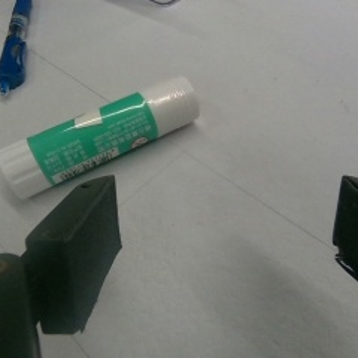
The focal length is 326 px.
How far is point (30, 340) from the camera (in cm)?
4.7
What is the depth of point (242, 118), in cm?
18.4
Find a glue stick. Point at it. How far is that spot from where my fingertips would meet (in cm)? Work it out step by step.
Where the fingertips would meet: at (223, 197), depth ~ 11.2 cm
Glue stick: at (97, 136), depth ~ 15.0 cm
Ahead = object depth - fingertip depth = 15.0 - 11.2 = 3.8 cm
Right of the fingertips ~ -5.5 cm
Down from the fingertips ~ -2.6 cm
Distance = sqrt(ahead**2 + right**2 + down**2) = sqrt(3.8**2 + (-5.5)**2 + (-2.6)**2) = 7.2 cm
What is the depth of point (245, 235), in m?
0.14
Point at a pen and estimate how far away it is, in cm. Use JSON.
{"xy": [14, 45], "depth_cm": 22.3}
